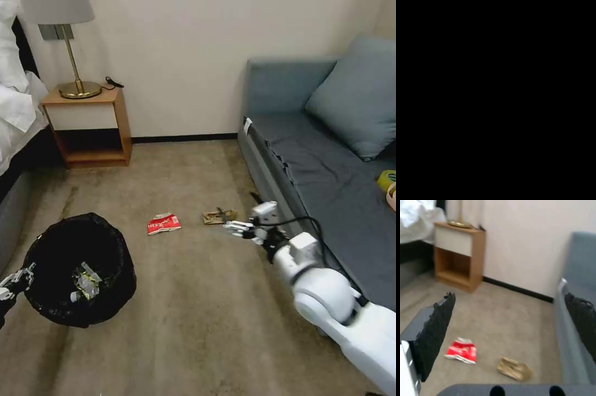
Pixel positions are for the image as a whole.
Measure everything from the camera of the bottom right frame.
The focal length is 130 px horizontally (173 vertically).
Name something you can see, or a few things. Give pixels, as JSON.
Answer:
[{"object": "nightstand", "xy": [459, 256]}]

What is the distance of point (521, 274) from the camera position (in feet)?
4.75

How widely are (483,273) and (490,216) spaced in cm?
47.0

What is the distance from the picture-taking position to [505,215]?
4.334ft

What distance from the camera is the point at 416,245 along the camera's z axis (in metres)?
1.23

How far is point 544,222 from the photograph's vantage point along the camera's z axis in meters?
1.25

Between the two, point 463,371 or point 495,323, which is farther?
point 495,323

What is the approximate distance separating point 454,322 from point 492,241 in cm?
80.1

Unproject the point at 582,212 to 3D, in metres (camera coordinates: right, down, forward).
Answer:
(0.739, -0.561, 1.139)

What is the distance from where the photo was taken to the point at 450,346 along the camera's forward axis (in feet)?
2.46

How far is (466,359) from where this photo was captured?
72.4 cm

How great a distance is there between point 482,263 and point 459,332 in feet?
2.48

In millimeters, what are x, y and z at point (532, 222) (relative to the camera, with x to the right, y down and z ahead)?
(336, -550, 1272)

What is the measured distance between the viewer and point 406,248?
1119 millimetres

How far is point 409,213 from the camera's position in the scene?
0.92 m

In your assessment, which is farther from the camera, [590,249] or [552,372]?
[590,249]

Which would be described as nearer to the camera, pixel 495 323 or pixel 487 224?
pixel 495 323

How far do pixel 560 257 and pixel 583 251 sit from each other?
0.23 metres
